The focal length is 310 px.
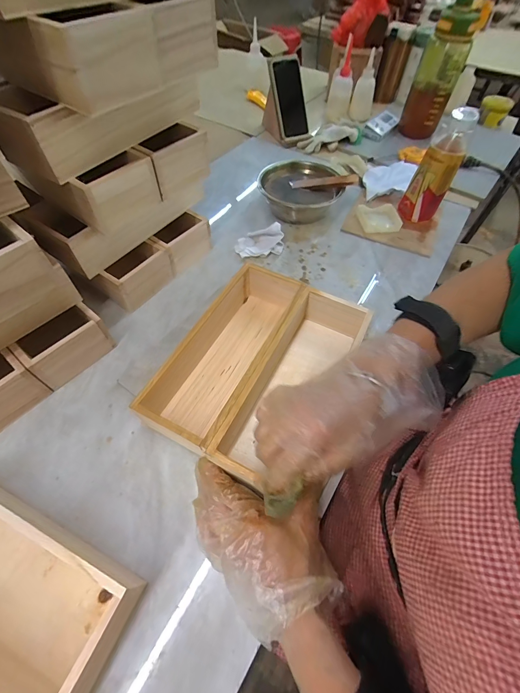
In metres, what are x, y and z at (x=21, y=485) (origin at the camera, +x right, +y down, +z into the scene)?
(-0.272, 0.159, 0.348)

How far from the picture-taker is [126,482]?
0.357 meters

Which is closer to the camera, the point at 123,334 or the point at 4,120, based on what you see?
the point at 4,120

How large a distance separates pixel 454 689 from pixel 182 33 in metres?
0.625

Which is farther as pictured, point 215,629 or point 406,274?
point 406,274

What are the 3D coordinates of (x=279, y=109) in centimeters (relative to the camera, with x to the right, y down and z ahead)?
(5.2, -63.2, 81.3)

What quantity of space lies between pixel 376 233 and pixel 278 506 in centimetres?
57.0

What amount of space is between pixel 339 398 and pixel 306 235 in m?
0.474

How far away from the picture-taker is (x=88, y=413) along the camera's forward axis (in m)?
0.404

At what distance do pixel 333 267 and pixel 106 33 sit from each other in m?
0.430

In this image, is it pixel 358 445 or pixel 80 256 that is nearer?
pixel 358 445

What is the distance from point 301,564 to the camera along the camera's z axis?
267 millimetres

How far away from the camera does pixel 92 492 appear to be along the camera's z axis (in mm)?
350

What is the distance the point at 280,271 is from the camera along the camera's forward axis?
0.561 metres

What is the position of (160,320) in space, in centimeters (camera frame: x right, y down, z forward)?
(-16.2, -4.2, 49.7)

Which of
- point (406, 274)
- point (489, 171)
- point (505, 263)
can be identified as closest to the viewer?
point (505, 263)

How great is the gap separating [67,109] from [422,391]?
451 mm

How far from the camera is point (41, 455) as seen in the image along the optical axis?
14.61 inches

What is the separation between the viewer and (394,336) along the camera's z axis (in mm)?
281

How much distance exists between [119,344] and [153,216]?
203 millimetres

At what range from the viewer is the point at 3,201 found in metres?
0.312

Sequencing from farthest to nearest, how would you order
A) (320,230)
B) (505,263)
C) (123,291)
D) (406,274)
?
(320,230) → (406,274) → (123,291) → (505,263)

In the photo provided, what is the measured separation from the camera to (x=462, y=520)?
202 mm
